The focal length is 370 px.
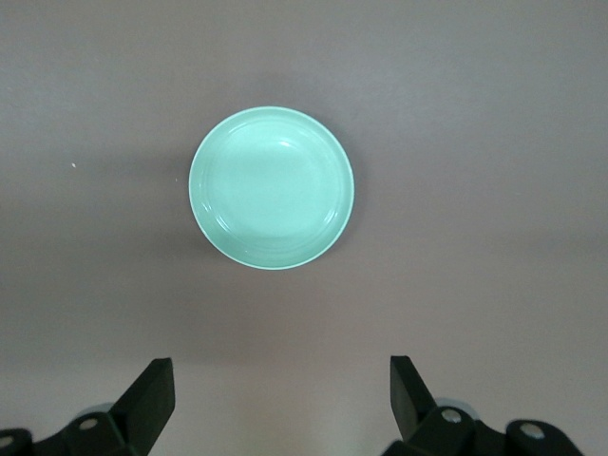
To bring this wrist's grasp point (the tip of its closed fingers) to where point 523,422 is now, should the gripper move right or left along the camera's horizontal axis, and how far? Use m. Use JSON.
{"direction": "right", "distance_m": 0.071}

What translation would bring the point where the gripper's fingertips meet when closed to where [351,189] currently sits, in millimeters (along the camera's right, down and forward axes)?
(64, -108, 276)

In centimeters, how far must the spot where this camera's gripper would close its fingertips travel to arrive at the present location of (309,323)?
36.0

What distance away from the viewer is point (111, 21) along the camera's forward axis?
0.419 metres

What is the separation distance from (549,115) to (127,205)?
1.758 ft

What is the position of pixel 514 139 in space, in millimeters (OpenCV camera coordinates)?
(253, -110, 444)

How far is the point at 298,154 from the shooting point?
450 mm

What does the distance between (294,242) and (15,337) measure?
435mm

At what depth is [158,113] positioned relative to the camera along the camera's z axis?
0.445 meters

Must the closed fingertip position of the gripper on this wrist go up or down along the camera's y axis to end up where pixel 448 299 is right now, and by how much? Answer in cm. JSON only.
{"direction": "down", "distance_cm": 3.7}

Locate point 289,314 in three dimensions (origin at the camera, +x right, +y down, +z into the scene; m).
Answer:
(-0.024, 0.119, 0.513)

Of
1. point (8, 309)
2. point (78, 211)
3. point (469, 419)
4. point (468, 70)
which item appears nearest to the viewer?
point (469, 419)

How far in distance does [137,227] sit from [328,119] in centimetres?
28.5

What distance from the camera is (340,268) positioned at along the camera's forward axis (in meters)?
0.494

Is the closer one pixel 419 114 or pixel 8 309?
pixel 419 114

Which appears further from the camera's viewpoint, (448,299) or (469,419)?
(448,299)

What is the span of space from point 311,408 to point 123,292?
32.4 centimetres

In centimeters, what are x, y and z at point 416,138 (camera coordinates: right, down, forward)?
(13.4, -11.1, 44.7)

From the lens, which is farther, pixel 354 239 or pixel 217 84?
pixel 354 239

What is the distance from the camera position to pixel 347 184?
444mm

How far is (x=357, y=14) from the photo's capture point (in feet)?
1.354

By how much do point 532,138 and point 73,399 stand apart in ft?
2.433

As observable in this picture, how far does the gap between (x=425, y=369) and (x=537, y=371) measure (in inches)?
6.44

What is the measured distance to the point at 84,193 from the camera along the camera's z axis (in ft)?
1.548

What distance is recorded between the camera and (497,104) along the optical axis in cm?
43.4

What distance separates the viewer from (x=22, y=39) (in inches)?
16.75

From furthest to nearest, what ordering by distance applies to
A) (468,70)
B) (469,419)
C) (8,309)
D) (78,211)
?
(8,309) > (78,211) > (468,70) > (469,419)
